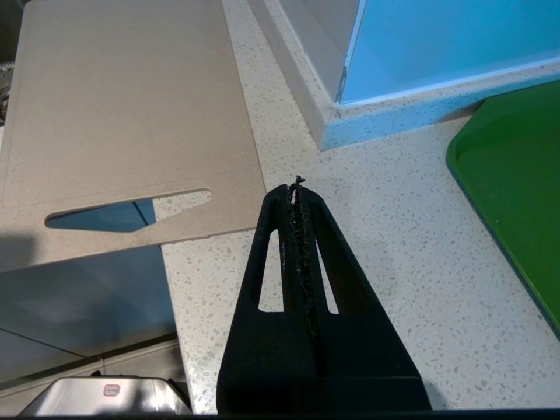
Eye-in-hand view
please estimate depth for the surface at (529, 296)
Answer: 0.340 m
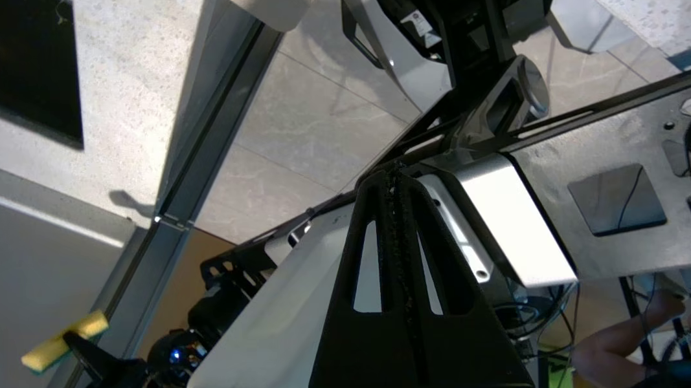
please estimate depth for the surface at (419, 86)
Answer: 1.147 m
